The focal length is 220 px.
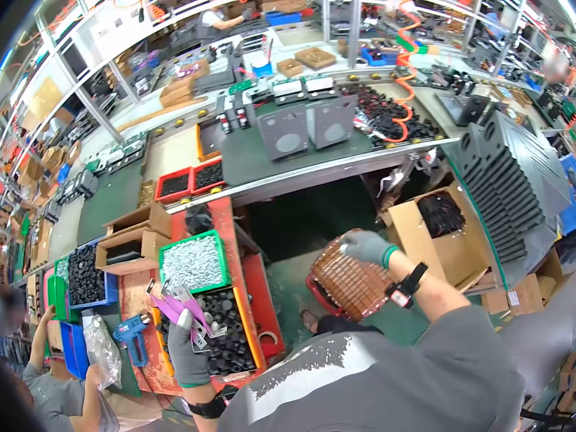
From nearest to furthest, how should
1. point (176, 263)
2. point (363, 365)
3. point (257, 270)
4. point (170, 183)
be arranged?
point (363, 365)
point (176, 263)
point (170, 183)
point (257, 270)

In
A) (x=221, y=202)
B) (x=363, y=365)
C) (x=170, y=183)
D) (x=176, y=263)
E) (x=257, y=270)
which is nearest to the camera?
(x=363, y=365)

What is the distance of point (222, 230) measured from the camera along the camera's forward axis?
0.728 metres

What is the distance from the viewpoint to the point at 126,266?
2.057 feet

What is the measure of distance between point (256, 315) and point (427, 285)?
0.830m

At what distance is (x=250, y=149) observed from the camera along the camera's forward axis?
0.837 meters

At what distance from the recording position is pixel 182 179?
0.902m

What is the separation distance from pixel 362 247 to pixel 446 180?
786 mm

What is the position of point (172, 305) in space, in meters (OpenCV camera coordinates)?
(-0.205, 0.154, 0.325)

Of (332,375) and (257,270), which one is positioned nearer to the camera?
(332,375)

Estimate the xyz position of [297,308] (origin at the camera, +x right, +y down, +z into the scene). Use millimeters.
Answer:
(49, 562, 1261)

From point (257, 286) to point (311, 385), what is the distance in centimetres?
86.2

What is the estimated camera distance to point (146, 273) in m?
0.698

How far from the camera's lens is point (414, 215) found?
0.836m

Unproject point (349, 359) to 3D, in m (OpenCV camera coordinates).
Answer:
(0.071, 0.174, 0.218)

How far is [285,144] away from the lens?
731 millimetres

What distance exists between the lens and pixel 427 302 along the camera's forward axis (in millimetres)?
326

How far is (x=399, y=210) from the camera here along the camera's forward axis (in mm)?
859

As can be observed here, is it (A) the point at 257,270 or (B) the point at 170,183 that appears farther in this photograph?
(A) the point at 257,270

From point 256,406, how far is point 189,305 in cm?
19.7

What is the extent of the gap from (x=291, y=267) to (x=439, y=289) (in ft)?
3.540

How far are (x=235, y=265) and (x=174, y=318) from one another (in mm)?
380
